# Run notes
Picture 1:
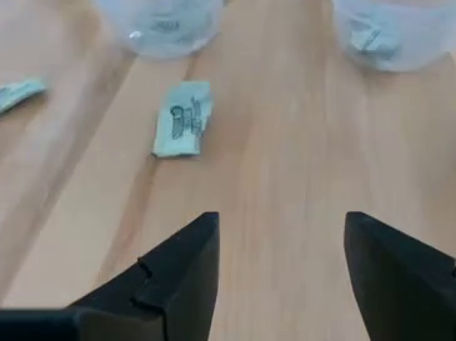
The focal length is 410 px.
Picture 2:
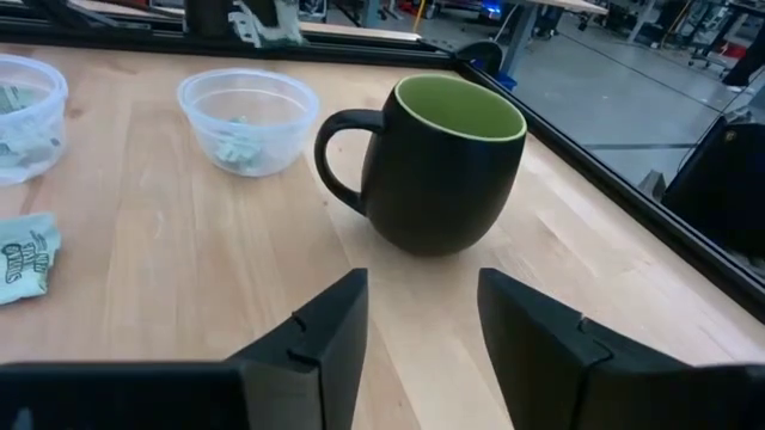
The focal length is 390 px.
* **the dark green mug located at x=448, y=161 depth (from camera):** 8.4 in
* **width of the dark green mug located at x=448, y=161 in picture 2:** 4.1 in
